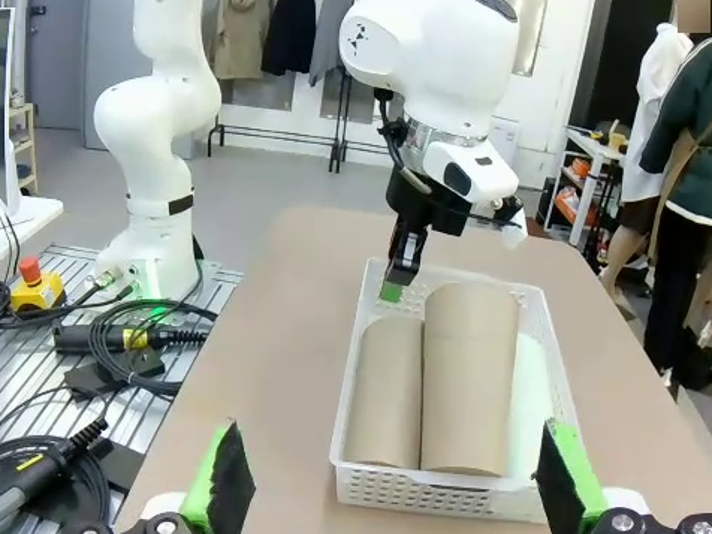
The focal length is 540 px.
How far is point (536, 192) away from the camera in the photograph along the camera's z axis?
4.254 meters

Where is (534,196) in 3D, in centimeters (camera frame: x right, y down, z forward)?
(143.1, -57.1, 419.1)

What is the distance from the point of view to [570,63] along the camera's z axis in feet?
12.432

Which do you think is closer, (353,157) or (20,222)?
(20,222)

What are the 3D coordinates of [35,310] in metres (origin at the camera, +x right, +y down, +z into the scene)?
(-0.538, 0.069, 0.801)

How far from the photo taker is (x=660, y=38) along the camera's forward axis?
1.846 metres

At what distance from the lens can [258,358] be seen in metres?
0.610

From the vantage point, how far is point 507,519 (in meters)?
0.435

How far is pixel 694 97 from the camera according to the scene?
1.527 meters

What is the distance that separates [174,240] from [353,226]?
317 mm

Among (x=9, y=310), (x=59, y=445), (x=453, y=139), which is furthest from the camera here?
(x=9, y=310)

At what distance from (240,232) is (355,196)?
0.977m

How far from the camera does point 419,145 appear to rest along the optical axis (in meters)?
0.489

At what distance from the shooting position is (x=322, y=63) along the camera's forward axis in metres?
3.706

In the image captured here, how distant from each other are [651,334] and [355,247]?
1.574 meters

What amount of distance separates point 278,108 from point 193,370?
3.727 meters

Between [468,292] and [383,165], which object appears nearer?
[468,292]

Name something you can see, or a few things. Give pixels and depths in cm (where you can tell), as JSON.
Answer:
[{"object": "basket", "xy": [433, 494], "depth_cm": 41.5}, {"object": "mint cup", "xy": [525, 401]}]
